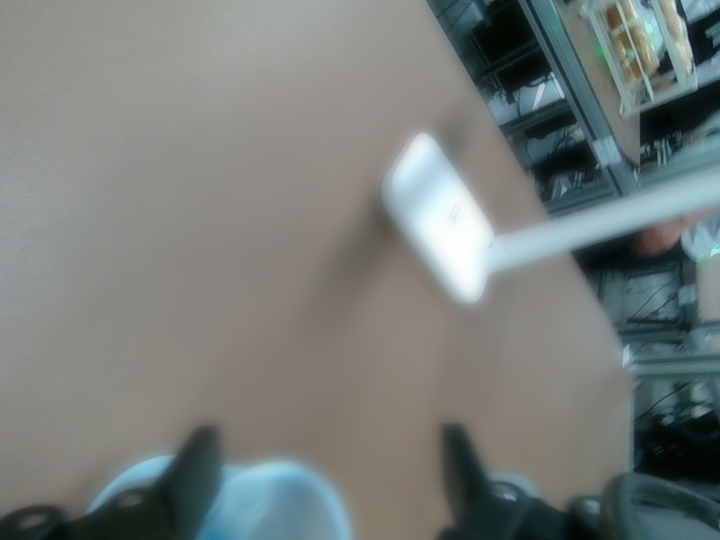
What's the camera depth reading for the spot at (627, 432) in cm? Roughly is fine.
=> 78
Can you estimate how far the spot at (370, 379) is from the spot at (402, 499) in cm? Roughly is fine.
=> 10
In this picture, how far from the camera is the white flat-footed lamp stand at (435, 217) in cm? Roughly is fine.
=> 45
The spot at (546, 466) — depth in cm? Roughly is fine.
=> 55
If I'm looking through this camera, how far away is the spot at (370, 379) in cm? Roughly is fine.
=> 37
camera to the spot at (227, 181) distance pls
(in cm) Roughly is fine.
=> 31
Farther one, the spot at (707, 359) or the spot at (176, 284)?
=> spot at (707, 359)
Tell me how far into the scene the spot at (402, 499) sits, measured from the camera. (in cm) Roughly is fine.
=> 36
